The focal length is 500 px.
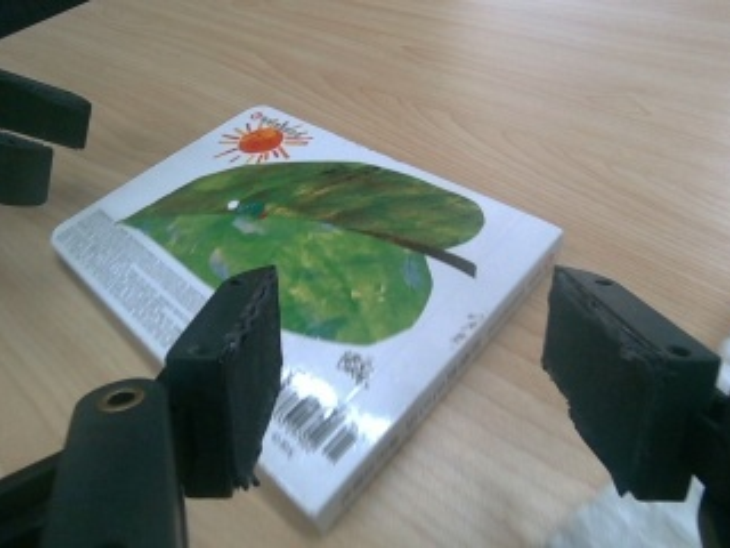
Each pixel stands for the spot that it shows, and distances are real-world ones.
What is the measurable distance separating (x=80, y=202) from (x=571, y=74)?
0.898ft

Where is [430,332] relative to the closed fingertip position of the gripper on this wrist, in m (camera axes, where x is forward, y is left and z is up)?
(0.045, -0.010, -0.012)

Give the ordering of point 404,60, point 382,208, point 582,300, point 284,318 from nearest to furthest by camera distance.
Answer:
point 582,300, point 284,318, point 382,208, point 404,60

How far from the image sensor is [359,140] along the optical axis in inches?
10.18

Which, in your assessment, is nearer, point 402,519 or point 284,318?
point 402,519

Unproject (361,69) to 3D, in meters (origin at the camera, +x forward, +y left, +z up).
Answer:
(0.309, 0.002, 0.127)

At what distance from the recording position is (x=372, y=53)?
32.1 centimetres

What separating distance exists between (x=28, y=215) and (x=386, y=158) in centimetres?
18.2

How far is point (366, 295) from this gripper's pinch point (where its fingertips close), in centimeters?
5.9

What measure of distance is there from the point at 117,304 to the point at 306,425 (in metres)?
0.091

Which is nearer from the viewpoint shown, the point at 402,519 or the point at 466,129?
the point at 402,519

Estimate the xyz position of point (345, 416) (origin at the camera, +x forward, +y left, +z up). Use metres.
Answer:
(0.142, 0.005, -0.041)

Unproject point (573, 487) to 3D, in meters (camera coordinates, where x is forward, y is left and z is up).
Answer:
(0.137, -0.058, -0.060)

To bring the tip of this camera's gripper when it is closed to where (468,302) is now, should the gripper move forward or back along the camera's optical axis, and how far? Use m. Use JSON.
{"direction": "forward", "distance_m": 0.050}

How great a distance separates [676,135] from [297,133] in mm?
182

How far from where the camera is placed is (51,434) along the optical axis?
0.167m

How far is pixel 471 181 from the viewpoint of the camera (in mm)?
227

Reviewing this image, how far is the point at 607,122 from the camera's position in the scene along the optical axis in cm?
24.5

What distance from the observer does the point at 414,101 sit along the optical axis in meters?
0.277

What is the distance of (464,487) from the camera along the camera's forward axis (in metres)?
0.141

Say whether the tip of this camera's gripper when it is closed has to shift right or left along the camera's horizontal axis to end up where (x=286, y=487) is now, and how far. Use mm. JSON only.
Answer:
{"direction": "left", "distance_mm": 31}

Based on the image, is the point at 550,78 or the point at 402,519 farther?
the point at 550,78

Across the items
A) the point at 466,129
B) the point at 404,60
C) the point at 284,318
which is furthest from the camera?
the point at 404,60

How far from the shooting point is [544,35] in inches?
12.29

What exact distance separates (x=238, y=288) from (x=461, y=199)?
130 mm

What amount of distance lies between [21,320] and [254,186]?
11.0cm

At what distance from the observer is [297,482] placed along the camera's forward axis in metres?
0.131
